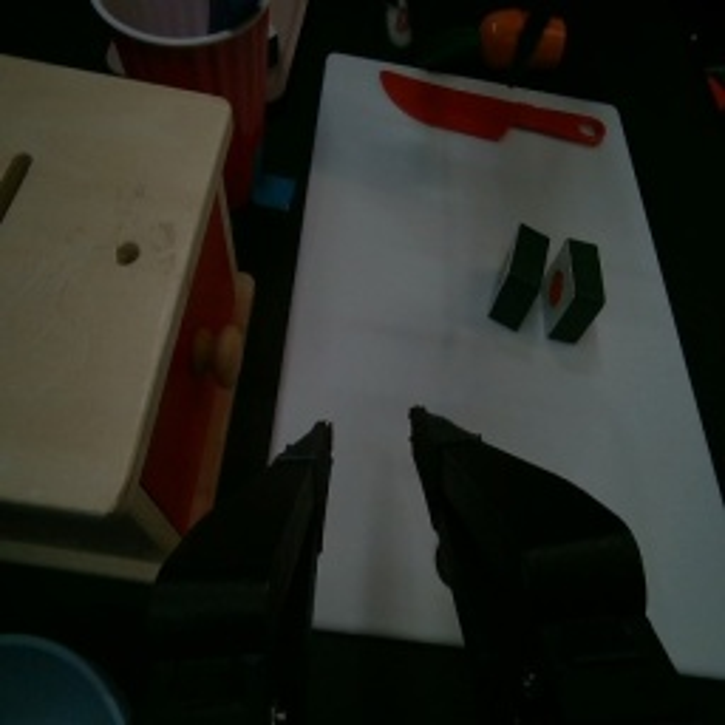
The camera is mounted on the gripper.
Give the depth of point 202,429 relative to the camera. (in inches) 9 inches
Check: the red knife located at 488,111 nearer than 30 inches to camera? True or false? true
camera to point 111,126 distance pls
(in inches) 8 inches
